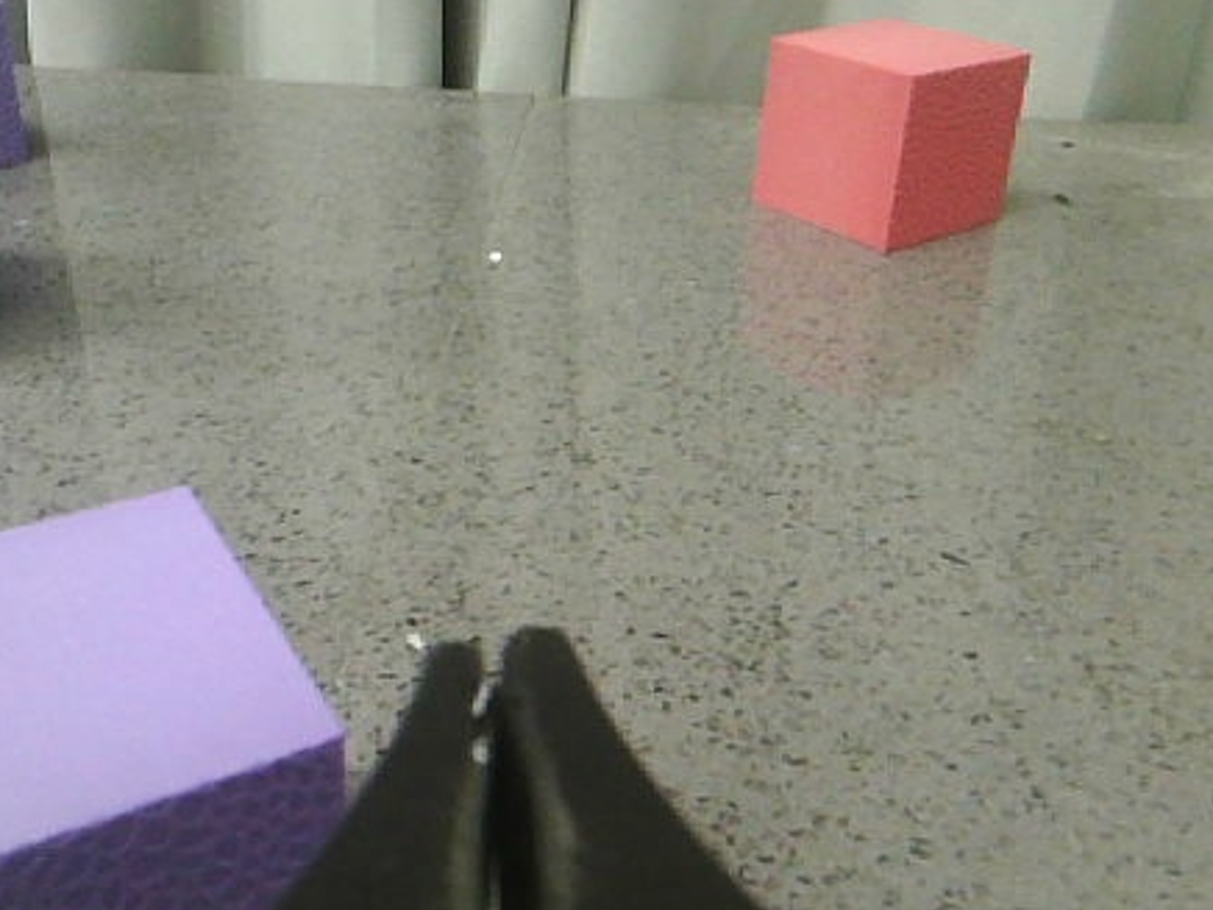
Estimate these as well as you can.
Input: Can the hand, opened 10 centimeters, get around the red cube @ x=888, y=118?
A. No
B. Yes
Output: B
